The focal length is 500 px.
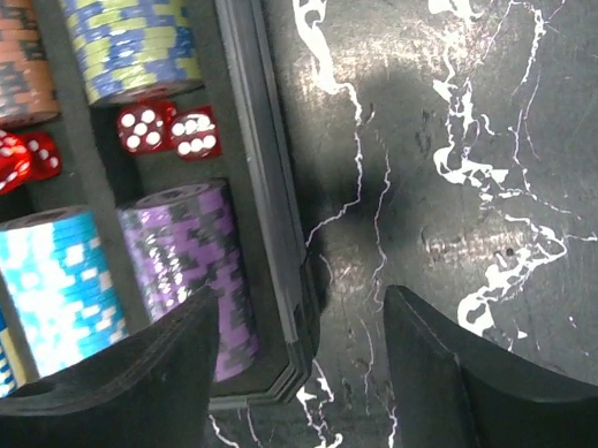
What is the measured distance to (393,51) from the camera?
0.203 meters

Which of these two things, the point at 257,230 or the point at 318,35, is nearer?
the point at 257,230

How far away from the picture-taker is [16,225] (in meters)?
0.181

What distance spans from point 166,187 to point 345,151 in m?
0.077

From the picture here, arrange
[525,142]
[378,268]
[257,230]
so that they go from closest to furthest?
[257,230] → [525,142] → [378,268]

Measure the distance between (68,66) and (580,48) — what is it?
0.621ft

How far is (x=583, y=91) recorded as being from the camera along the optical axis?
0.641 feet

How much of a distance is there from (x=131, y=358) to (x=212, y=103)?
10.3 centimetres

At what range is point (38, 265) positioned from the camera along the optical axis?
0.174 metres

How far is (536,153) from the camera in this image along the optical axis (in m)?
0.204

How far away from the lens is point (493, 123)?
0.204 metres

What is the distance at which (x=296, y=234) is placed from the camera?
0.685ft

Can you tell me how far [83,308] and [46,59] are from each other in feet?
0.288

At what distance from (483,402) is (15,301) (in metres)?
0.172

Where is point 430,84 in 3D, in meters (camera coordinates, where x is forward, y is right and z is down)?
(0.204, 0.054, -0.057)

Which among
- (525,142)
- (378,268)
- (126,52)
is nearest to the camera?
(126,52)

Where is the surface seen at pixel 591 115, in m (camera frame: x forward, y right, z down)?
(0.197, 0.117, -0.043)

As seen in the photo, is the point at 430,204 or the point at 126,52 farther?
the point at 430,204

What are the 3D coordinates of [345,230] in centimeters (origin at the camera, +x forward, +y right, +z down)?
(22.6, 2.1, 0.3)

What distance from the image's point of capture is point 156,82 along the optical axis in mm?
155

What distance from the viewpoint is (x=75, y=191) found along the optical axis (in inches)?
8.14

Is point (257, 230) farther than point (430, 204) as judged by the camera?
No

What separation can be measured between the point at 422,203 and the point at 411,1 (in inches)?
3.23
